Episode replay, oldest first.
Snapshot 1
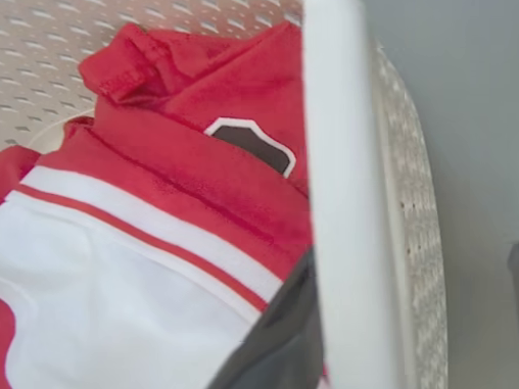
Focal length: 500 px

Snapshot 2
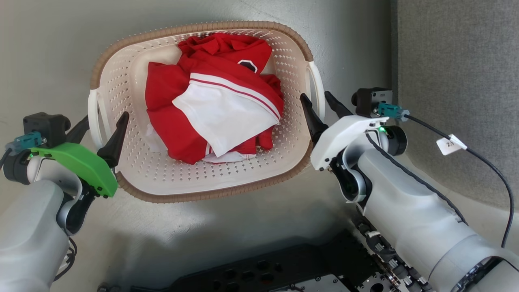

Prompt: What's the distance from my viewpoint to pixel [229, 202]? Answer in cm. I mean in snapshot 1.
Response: 17.1 cm

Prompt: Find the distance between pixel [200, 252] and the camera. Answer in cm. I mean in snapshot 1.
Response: 16.5 cm

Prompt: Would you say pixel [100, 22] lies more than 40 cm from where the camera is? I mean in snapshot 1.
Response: No

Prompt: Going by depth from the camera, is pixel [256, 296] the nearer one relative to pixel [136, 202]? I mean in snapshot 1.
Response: Yes

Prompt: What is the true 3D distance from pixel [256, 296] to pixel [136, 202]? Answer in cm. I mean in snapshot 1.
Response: 5.3 cm

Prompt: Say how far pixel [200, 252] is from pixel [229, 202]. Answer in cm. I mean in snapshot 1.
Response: 1.8 cm

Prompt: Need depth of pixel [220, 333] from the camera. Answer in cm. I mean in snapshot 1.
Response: 15.9 cm

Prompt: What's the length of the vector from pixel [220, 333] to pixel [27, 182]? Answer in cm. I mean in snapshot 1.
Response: 9.6 cm

